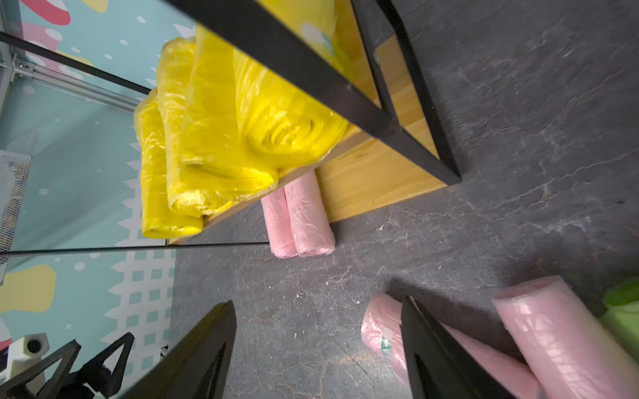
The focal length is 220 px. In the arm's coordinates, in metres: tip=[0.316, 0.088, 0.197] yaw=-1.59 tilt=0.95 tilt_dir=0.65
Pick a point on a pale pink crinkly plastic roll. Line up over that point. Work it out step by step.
Pale pink crinkly plastic roll: pixel (274, 202)
Going straight down, the gripper lands at: (434, 279)
Gap right in the picture ≈ -0.194 m
Gap up in the picture ≈ 0.090 m
Picture right, in the arm's axes = (cos(yaw), sin(yaw)) = (cos(-1.59), sin(-1.59)) = (-0.019, -1.000)
Picture up, in the arm's axes = (-sin(yaw), cos(yaw)) = (1.000, -0.019)
Move = gap right × picture right + gap up × picture up = -0.194 × (-0.019, -1.000) + 0.090 × (1.000, -0.019) = (0.094, 0.192) m
New position = tip + move = (0.316, 0.088) + (0.094, 0.192) = (0.410, 0.280) m
Distance to move = √(0.094² + 0.192²) = 0.214 m
Lined up already (within 0.02 m)? 0.214 ≥ 0.02, so no
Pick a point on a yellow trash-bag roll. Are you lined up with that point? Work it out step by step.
Yellow trash-bag roll: pixel (162, 223)
Going straight down, the gripper lands at: (434, 279)
Gap right in the picture ≈ -0.148 m
Gap up in the picture ≈ 0.045 m
Picture right, in the arm's axes = (cos(yaw), sin(yaw)) = (cos(-1.59), sin(-1.59)) = (-0.019, -1.000)
Picture up, in the arm's axes = (-sin(yaw), cos(yaw)) = (1.000, -0.019)
Move = gap right × picture right + gap up × picture up = -0.148 × (-0.019, -1.000) + 0.045 × (1.000, -0.019) = (0.048, 0.147) m
New position = tip + move = (0.316, 0.088) + (0.048, 0.147) = (0.364, 0.235) m
Distance to move = √(0.048² + 0.147²) = 0.155 m
Lined up (within 0.02 m)? 0.155 ≥ 0.02, so no
